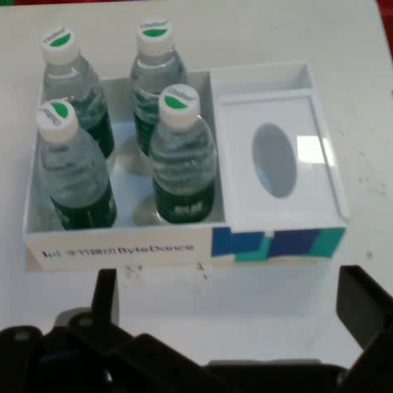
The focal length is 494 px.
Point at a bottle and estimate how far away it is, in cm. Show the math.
Location: (179, 156)
Opposite edges: (149, 153), (215, 153)
Span in pixels = 215 - 149 = 66 px
Real span ≈ 5.6 cm
Distance = focal length × real span / span in pixels = 494 × 5.6 / 66 = 41.9 cm
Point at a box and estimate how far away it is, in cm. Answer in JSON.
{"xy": [118, 251], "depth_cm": 49.2}
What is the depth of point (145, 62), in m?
0.443
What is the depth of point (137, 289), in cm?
50.8
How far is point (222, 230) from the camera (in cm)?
45.1
